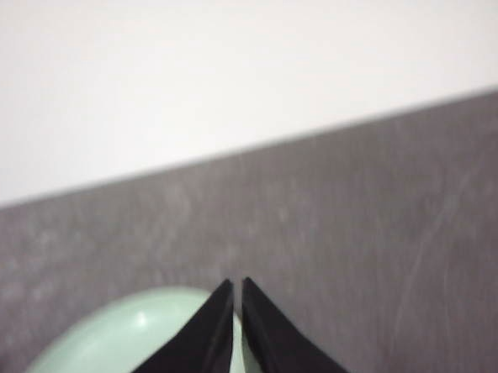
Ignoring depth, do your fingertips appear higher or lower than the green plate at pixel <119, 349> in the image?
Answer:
higher
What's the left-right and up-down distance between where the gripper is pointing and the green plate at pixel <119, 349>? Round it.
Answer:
left by 11 cm; down by 18 cm
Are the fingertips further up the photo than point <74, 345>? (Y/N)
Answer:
Y
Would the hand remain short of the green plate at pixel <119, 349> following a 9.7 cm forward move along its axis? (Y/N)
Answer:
Y
